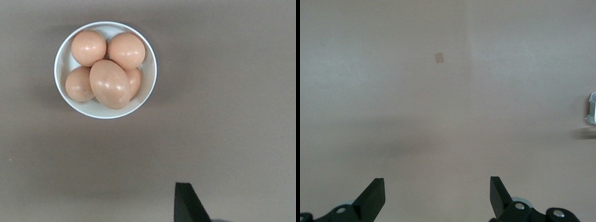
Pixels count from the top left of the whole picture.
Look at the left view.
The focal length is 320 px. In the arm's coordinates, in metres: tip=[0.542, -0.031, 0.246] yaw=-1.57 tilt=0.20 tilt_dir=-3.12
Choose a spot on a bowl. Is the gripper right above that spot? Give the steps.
Bowl: pixel (97, 110)
Going straight down, the gripper lands at: (93, 77)
Gap right in the picture ~ 0.003 m
Gap up in the picture ~ -0.053 m
Picture right, in the arm's axes = (cos(yaw), sin(yaw)) = (cos(-1.57), sin(-1.57)) = (0.001, -1.000)
Picture up, in the arm's axes = (-sin(yaw), cos(yaw)) = (1.000, 0.001)
Move = gap right * picture right + gap up * picture up = 0.003 * (0.001, -1.000) + (-0.053) * (1.000, 0.001) = (-0.053, -0.003) m
Target = tip + move = (0.542, -0.031) + (-0.053, -0.003) = (0.489, -0.034) m
Length of the move = sqrt((-0.053)**2 + (-0.003)**2) = 0.053 m
Lined up (within 0.02 m)? 0.053 >= 0.02, so no
